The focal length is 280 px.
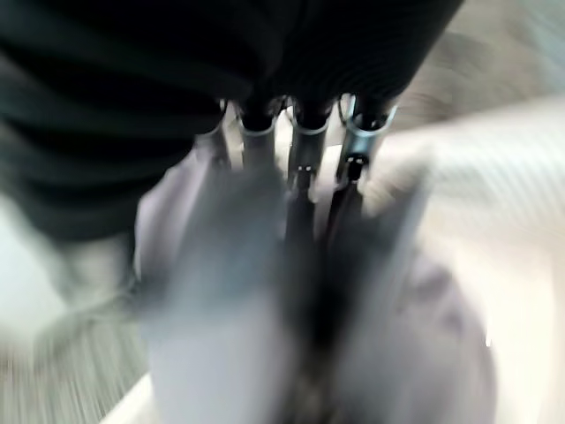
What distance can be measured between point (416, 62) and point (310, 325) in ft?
0.365

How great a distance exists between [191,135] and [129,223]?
0.050 meters

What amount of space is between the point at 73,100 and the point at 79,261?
0.094 m

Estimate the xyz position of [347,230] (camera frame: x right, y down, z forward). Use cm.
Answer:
(4.0, 0.3, 14.1)

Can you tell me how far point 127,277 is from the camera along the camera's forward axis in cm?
16.7

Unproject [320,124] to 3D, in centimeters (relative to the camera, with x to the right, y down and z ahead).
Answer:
(2.7, -5.3, 14.7)

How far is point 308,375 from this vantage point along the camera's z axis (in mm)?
145

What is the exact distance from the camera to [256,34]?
0.086m

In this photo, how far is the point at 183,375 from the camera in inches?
6.12

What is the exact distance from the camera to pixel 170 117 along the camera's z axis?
0.090 metres

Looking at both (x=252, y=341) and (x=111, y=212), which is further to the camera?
(x=252, y=341)

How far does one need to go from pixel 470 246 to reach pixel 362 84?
0.818ft

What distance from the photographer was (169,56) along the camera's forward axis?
0.271ft

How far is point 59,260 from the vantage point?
13.5 cm

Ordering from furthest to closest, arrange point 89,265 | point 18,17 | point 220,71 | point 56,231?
point 89,265
point 56,231
point 220,71
point 18,17

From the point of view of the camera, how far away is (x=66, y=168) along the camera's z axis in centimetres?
7.9

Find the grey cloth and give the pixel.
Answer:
(264, 300)

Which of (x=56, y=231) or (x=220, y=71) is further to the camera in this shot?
(x=56, y=231)
